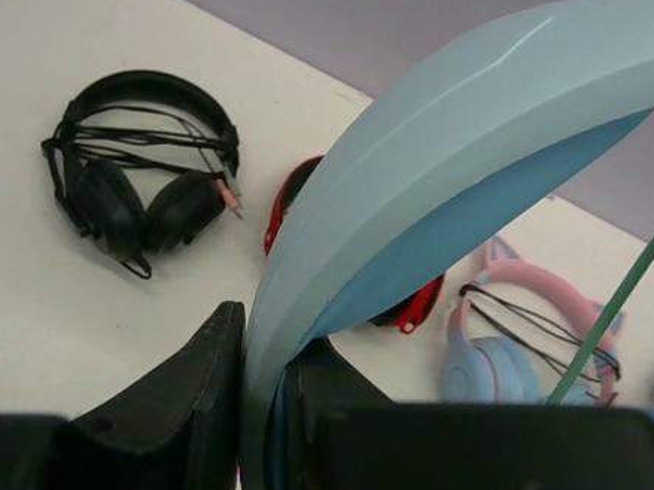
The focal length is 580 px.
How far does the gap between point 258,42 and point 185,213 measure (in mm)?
287

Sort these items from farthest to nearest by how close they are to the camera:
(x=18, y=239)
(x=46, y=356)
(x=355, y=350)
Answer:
(x=355, y=350) → (x=18, y=239) → (x=46, y=356)

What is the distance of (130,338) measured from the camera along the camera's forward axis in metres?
0.482

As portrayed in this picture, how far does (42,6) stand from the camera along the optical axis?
0.589 meters

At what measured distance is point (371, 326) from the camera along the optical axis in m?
0.562

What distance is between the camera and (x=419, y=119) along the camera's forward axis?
87 millimetres

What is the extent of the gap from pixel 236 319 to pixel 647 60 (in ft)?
0.293

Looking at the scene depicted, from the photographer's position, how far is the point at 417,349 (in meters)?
0.569

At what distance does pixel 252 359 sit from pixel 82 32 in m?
0.599

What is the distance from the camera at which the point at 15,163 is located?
0.511 m

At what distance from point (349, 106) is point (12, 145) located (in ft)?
1.167

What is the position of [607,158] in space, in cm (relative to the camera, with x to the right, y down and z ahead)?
(30.3, -9.4, 65.2)

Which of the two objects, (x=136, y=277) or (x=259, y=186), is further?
(x=259, y=186)

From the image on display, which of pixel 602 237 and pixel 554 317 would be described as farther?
pixel 602 237

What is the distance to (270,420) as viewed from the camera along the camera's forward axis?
107 millimetres

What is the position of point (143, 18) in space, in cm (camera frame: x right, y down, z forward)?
(-20.1, -24.8, 62.5)

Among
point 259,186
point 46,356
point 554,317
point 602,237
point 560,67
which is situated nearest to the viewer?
point 560,67

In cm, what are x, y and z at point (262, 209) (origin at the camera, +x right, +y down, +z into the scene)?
(-6.4, -3.5, 57.7)

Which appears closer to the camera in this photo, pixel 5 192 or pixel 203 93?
pixel 5 192

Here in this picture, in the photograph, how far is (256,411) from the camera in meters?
0.104

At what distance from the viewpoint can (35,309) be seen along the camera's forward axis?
1.526ft

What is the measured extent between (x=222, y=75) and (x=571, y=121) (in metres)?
0.596

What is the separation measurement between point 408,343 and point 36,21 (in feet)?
1.638
